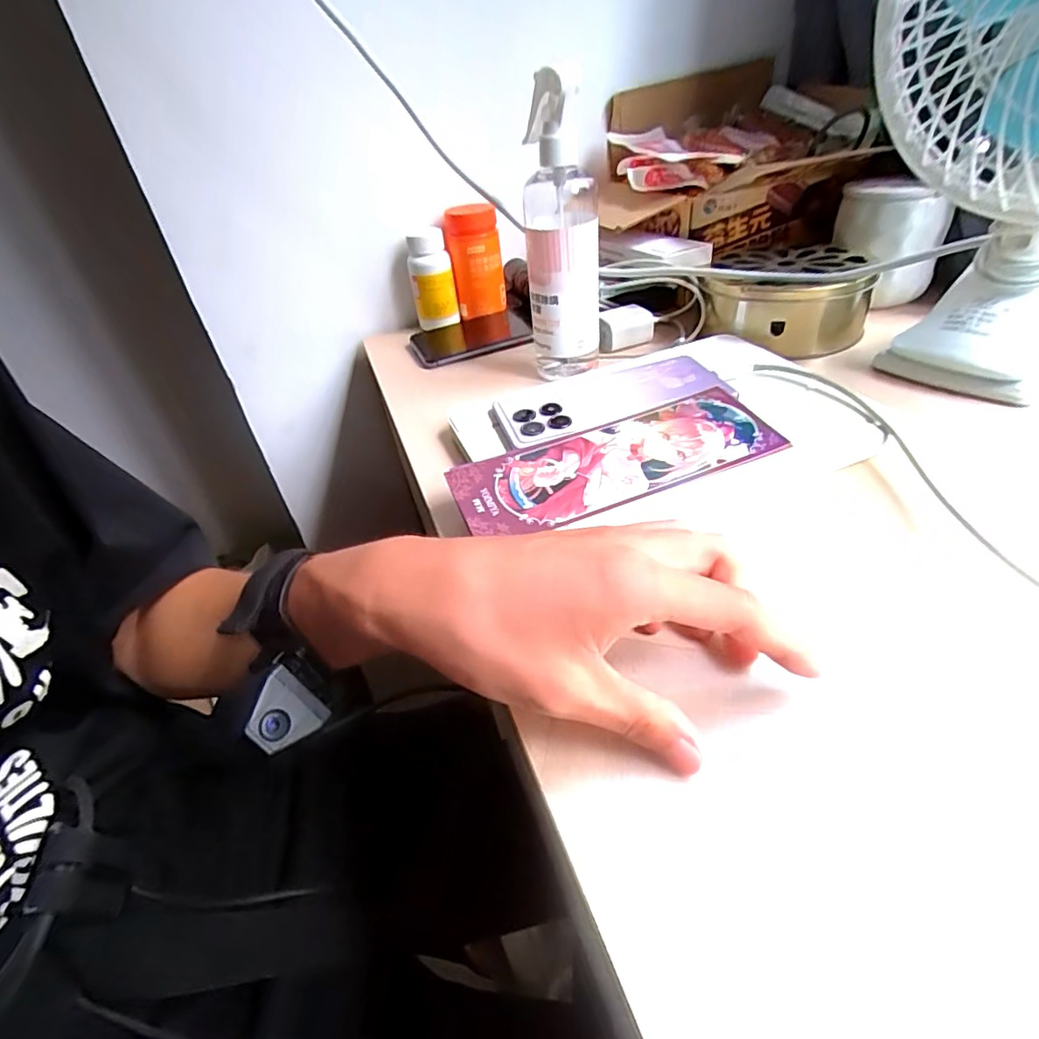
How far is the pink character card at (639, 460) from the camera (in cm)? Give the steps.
Edge pixels: (459, 513), (762, 421)
Physical size ≈ 18.8 cm
Apparent size = √((762 - 459)² + (513 - 421)²) = 317 px
Focal length ≈ 540 px
Distance from the camera = focal length · physical size / apparent size = 540 · 18.8 / 317 = 32.0 cm
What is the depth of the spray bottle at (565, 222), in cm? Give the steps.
Edge pixels: (557, 68), (563, 377)
Physical size ≈ 23.0 cm
Apparent size = √((563 - 557)² + (377 - 68)²) = 309 px
Distance from the camera = focal length · physical size / apparent size = 540 · 23.0 / 309 = 40.2 cm
